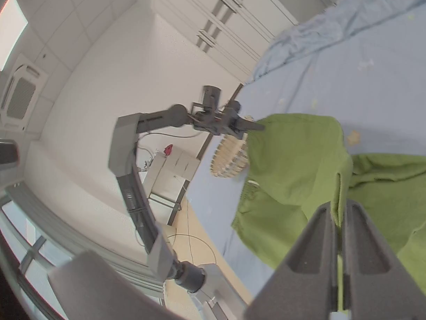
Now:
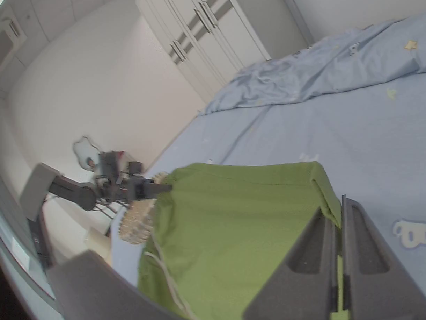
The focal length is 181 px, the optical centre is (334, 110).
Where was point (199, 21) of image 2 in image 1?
[223, 5]
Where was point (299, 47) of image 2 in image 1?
[323, 8]
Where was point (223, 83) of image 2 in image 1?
[256, 57]
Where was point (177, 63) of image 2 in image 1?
[206, 51]
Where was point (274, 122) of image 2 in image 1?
[328, 57]
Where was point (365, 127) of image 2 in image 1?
[398, 37]
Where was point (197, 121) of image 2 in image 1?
[247, 88]
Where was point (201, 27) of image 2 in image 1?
[226, 10]
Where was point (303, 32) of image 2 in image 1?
out of view
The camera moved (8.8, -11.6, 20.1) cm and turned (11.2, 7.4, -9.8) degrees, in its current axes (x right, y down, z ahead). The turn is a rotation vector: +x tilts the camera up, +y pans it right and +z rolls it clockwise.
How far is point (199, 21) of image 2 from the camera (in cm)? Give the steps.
Match in image 1: (223, 5)
Lens distortion: too large to triangulate
Estimated depth ≈ 119.6 cm
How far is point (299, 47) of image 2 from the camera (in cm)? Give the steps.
Match in image 1: (323, 8)
Lens distortion: too large to triangulate
Estimated depth ≈ 152.1 cm
